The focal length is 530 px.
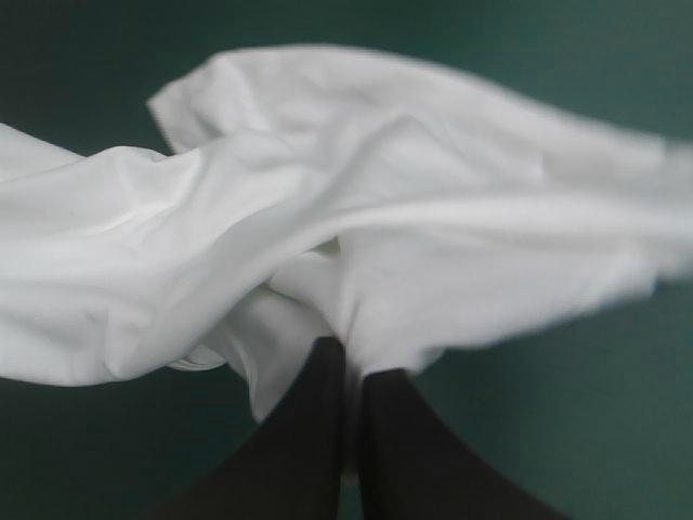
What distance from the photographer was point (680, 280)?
29.7 centimetres

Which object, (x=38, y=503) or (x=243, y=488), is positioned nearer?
(x=243, y=488)

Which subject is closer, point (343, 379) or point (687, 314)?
point (343, 379)

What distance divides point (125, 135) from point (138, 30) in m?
0.076

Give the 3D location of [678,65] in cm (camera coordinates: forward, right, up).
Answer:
(29.7, 18.3, 9.3)

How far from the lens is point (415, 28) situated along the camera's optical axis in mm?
334

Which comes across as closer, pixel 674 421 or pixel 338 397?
pixel 338 397

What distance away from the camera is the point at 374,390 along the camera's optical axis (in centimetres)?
9.4

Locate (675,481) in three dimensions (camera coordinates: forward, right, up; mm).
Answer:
(291, 178, -134)

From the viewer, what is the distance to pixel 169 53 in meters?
0.375

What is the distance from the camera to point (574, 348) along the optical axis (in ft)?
1.007

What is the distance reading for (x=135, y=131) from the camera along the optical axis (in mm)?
376

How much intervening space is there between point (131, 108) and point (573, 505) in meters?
0.374

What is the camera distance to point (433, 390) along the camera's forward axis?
1.055ft

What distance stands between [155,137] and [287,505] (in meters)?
0.350

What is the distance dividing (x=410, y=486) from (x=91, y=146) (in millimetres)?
381

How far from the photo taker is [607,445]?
30.0cm
